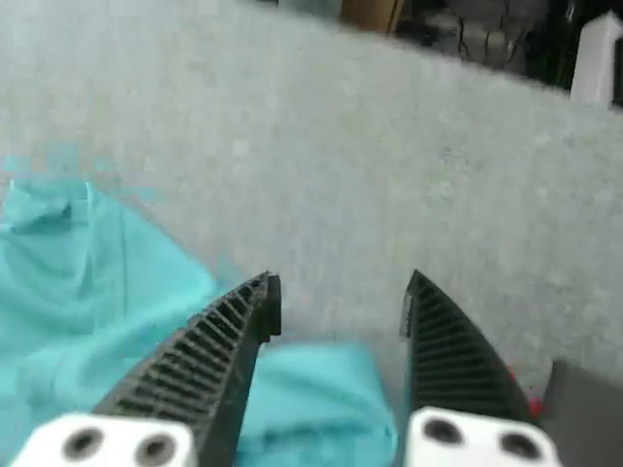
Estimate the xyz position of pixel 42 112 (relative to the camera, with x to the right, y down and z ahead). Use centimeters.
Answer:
(-17.7, -7.8, 29.8)

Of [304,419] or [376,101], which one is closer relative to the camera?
[304,419]

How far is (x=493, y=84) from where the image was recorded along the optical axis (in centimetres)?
30.4

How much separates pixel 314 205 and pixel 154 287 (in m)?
0.108

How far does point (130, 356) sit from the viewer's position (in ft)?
0.773

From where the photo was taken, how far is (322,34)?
318mm

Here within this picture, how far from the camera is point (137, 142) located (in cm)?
29.1

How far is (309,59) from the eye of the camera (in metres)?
0.311

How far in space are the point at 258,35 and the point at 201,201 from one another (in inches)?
5.19

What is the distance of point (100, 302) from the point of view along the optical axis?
259 mm

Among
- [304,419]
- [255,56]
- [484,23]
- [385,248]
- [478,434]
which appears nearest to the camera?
[478,434]

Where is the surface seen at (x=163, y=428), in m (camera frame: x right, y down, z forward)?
(-0.024, 0.034, 0.075)

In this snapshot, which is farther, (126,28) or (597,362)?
(126,28)

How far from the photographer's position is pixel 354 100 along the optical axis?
0.300 m

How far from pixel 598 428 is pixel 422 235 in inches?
5.04

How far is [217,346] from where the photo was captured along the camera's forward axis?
0.101 meters

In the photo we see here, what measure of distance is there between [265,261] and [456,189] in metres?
0.128
